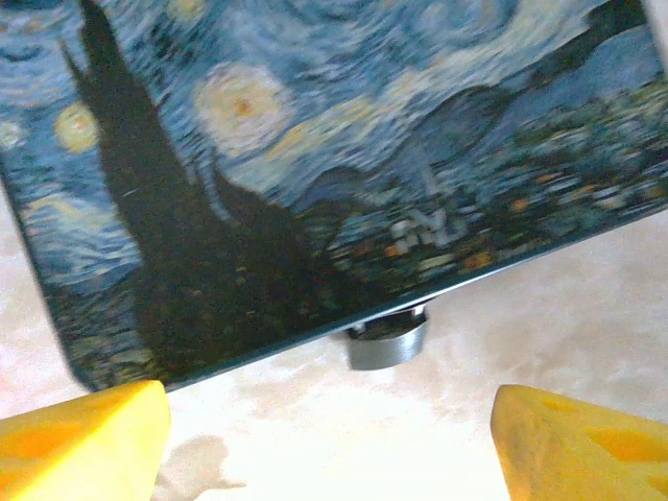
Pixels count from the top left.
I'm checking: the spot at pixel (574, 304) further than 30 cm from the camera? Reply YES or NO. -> NO
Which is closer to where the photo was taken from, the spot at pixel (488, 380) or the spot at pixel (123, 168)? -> The spot at pixel (123, 168), it seems.
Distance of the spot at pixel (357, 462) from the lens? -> It's 18 cm away.
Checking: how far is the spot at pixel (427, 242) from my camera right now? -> About 11 cm.
